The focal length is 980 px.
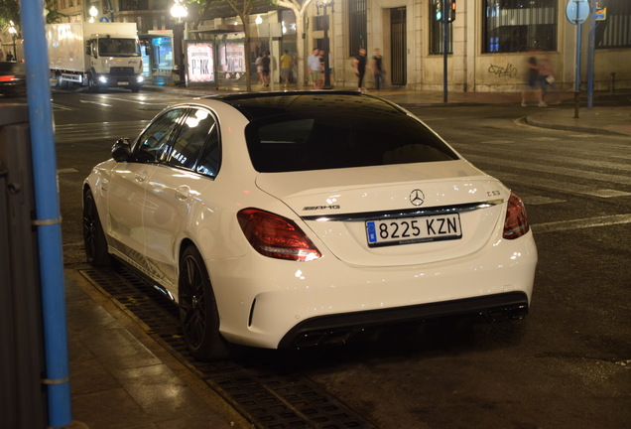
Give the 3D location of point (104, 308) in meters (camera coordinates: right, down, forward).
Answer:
(-1.44, 0.64, 6.67)

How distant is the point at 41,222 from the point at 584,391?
285 centimetres

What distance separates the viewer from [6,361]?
3.48m

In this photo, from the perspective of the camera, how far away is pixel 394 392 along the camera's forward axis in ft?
16.3

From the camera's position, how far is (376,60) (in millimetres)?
39281

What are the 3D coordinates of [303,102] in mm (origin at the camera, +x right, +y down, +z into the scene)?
(-78, -704, 6152)

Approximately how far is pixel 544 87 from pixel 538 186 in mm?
18179

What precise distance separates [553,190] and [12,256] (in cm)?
904

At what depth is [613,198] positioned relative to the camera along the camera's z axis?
35.9 ft

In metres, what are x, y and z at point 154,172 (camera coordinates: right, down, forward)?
(-1.05, -0.27, 6.36)

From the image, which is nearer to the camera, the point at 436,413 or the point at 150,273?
the point at 436,413

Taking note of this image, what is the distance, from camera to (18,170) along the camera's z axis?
3457 mm

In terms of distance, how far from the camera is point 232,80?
48.6 metres

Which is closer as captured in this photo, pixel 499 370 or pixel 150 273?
pixel 499 370

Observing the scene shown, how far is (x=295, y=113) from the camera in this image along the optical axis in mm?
5953

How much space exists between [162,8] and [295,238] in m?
73.4

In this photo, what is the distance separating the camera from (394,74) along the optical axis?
43.9m

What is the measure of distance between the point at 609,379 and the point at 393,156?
1708 mm

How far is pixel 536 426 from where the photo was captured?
4.45m

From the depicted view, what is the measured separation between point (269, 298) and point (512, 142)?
13.7 meters

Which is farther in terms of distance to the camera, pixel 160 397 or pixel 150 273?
pixel 150 273
